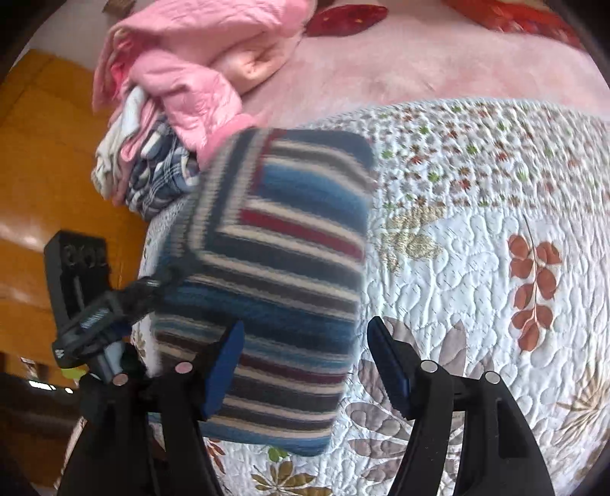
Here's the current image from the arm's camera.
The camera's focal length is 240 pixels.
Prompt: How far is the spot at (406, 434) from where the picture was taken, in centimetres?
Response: Approximately 14.3 centimetres.

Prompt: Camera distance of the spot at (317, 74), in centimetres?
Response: Approximately 36.0 centimetres.

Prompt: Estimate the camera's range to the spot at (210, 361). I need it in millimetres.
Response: Approximately 79 millimetres.

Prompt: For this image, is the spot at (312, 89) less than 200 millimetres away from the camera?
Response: No.

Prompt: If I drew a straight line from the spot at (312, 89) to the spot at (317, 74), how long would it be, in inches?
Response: Approximately 2.3 inches.

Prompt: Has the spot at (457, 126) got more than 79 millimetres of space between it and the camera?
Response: Yes.

